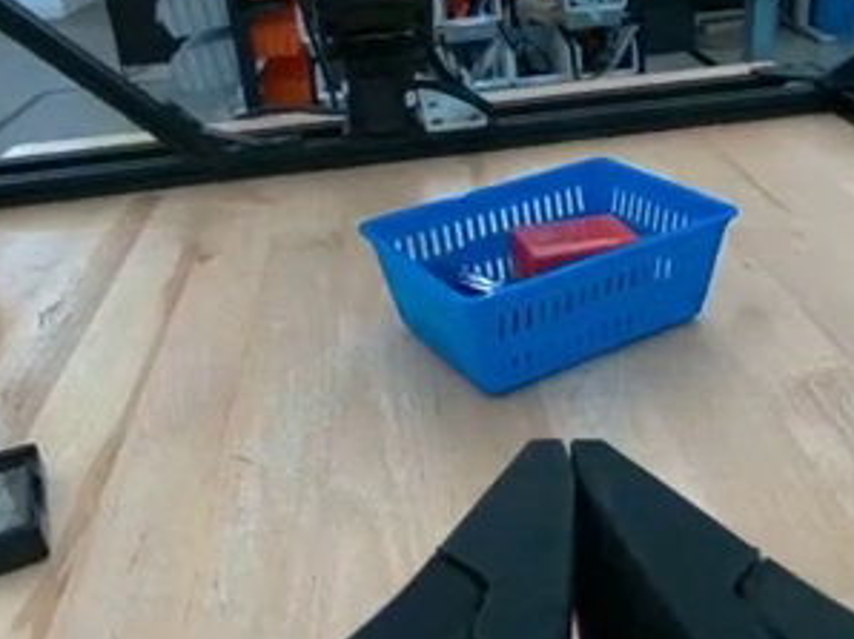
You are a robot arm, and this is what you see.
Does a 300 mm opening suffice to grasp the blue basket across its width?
yes
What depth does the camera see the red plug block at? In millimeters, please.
453 mm
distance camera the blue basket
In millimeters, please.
400 mm
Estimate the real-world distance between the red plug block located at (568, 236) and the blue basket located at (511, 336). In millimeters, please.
77 mm
